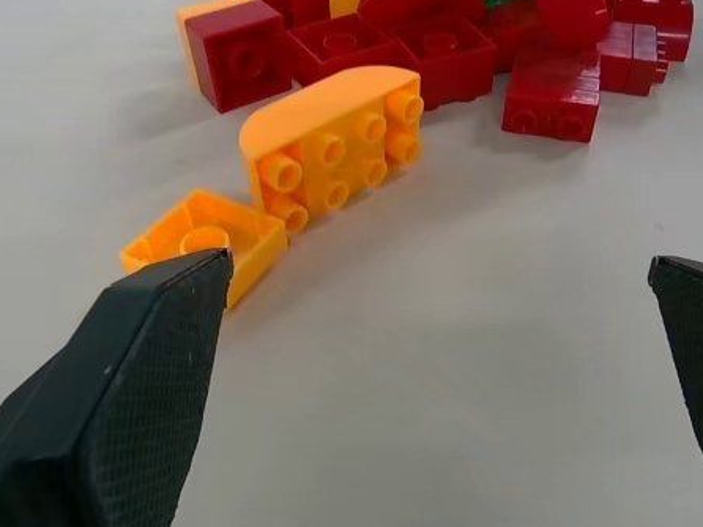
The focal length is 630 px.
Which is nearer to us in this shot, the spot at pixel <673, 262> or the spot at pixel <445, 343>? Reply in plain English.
Comparing the spot at pixel <673, 262> and the spot at pixel <445, 343>, the smaller distance from the camera belongs to the spot at pixel <673, 262>.
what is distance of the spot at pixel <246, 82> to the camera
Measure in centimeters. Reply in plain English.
The distance from the camera to the spot at pixel <246, 82> is 23.2 centimeters.
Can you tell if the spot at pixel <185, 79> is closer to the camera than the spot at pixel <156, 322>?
no
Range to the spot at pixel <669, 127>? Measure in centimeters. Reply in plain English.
The spot at pixel <669, 127> has a depth from the camera of 21.8 centimeters.
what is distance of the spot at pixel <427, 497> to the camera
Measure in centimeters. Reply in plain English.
The spot at pixel <427, 497> appears at a camera distance of 12.2 centimeters.
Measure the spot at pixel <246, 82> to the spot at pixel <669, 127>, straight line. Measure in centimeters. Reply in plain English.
The distance of the spot at pixel <246, 82> from the spot at pixel <669, 127> is about 15.7 centimeters.
